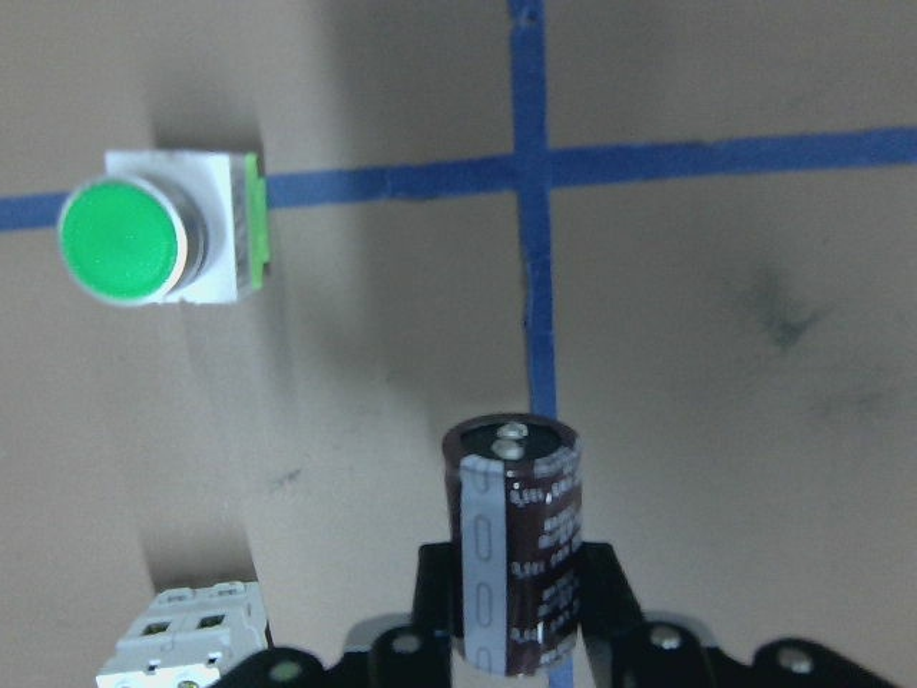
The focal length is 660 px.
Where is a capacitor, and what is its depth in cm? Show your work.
Location: (513, 483)
Opposite edges: (453, 547), (581, 541)
Size in pixels = sqrt((581 - 453)^2 + (547 - 541)^2) = 128 px
True size: about 2.8 cm
Distance from the camera = focal length * true size / size in pixels = 660 * 2.8 / 128 = 14.4 cm
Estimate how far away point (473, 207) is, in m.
0.196
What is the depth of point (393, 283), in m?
0.202
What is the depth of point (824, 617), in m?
0.238
